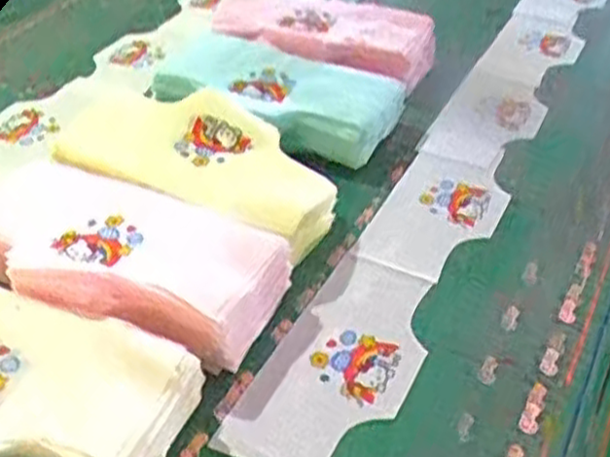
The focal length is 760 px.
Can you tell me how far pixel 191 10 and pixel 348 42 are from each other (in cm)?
35.3

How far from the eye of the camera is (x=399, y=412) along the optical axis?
0.69 metres

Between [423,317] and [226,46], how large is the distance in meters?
0.49

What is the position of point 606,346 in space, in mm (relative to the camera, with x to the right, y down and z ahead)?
(314, 123, 779)

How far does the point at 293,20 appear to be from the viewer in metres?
1.12

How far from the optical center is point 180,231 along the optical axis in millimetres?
762

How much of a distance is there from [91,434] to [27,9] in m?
0.88

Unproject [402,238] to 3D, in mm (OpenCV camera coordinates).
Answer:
(115, 12, 889)

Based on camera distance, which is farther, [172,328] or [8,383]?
[172,328]

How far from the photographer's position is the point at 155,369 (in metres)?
0.64

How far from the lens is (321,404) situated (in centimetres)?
70.5

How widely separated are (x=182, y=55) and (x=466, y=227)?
0.49m

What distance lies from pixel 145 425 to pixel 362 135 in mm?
485

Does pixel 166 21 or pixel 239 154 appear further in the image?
pixel 166 21

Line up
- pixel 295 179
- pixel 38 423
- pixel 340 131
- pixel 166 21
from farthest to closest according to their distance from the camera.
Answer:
pixel 166 21
pixel 340 131
pixel 295 179
pixel 38 423

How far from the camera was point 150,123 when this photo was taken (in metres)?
0.96

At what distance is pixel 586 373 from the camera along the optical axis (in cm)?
74.5

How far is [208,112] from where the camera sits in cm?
91.3

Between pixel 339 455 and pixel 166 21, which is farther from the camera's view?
pixel 166 21

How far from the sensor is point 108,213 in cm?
79.7

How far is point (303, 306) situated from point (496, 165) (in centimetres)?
36.7

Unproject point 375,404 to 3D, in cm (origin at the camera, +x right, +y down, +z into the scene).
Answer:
(6.5, 16.4, 70.2)

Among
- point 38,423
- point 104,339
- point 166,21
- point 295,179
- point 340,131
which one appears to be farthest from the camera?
point 166,21
